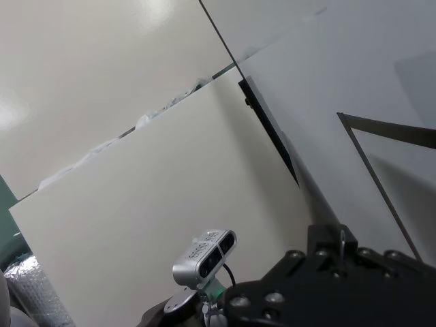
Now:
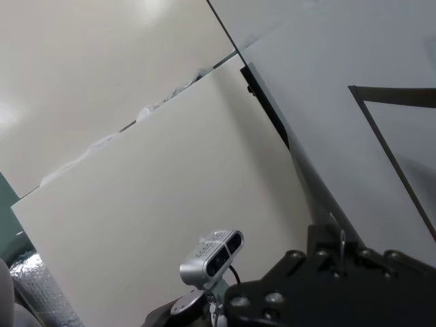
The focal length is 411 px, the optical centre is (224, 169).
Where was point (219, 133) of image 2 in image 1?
[217, 143]
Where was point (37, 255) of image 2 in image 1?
[34, 257]
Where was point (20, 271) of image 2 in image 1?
[16, 273]
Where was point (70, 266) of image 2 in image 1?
[65, 269]
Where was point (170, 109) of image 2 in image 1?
[169, 117]
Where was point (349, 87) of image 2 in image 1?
[338, 114]
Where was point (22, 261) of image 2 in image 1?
[19, 263]
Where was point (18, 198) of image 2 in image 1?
[17, 201]
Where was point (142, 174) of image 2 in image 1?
[139, 181]
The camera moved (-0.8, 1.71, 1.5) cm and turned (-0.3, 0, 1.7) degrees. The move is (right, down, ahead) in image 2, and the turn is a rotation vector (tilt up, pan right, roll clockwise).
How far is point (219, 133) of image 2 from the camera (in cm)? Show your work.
Match in image 1: (217, 143)
Lens distortion: small
Corrected for the turn = (217, 143) rotated by (0.3, 0, -1.7) degrees = (216, 141)
Parallax in y = 141 − 133 = 8 px, too small to triangulate
Depth ≈ 103.9 cm
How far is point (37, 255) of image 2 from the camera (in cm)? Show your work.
Match in image 1: (34, 257)
Lens distortion: small
Corrected for the turn = (34, 257) rotated by (0.3, 0, -1.7) degrees = (37, 260)
Parallax in y = 260 − 255 = 5 px, too small to triangulate
Depth ≈ 110.8 cm
